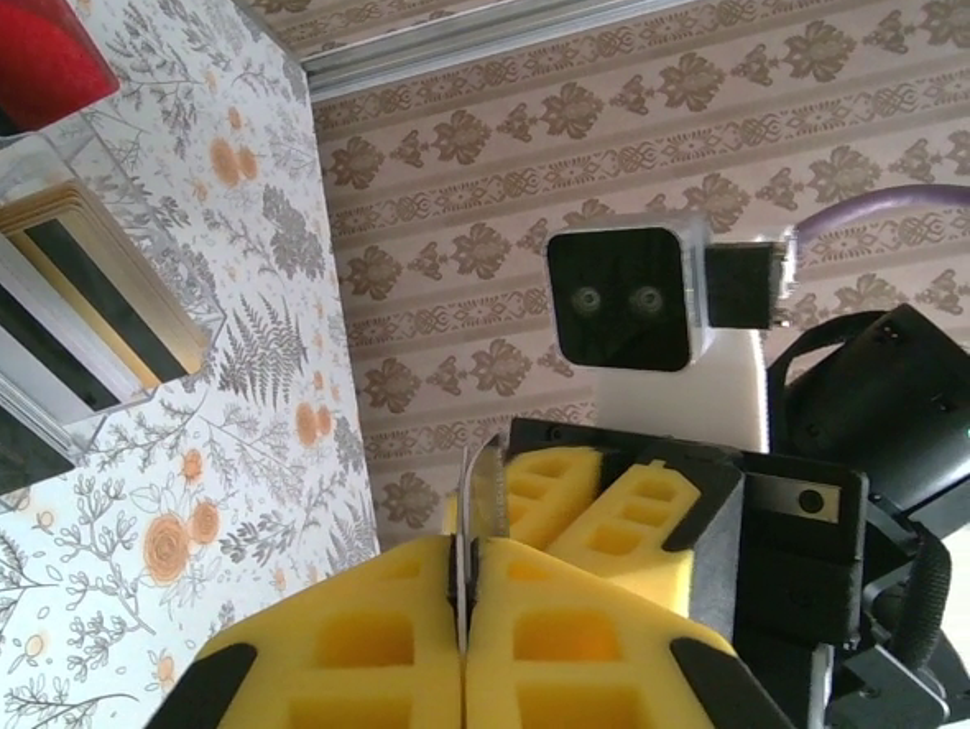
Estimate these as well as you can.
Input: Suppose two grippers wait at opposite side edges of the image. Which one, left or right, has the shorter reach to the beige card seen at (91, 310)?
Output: left
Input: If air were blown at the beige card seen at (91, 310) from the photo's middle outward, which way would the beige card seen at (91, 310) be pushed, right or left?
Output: left
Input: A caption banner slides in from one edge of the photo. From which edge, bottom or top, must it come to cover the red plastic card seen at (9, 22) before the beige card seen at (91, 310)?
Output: top
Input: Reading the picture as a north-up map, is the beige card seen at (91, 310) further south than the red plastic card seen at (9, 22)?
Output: yes
